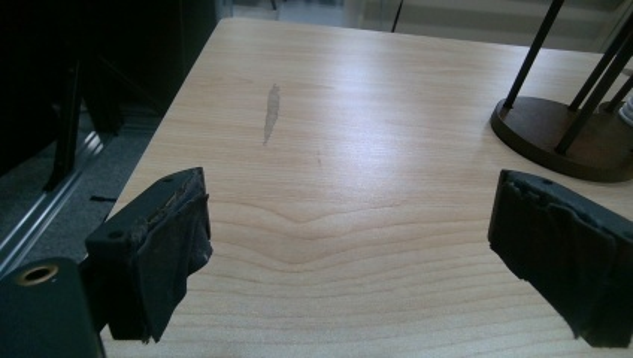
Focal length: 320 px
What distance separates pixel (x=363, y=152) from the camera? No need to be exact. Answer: About 21 cm.
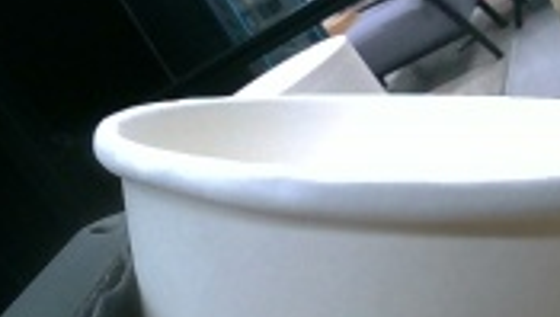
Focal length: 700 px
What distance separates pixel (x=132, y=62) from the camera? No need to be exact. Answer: About 139 cm.
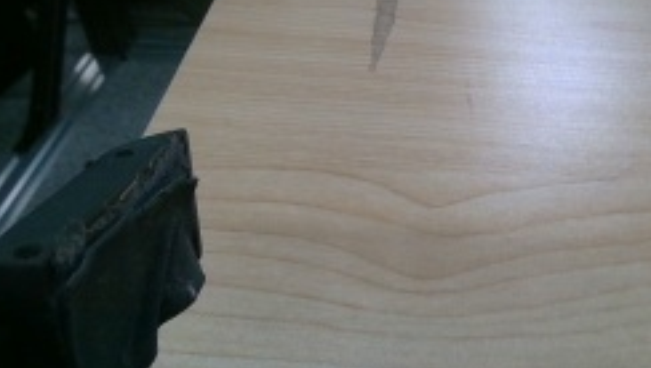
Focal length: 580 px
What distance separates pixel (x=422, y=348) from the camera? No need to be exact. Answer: About 13 cm.
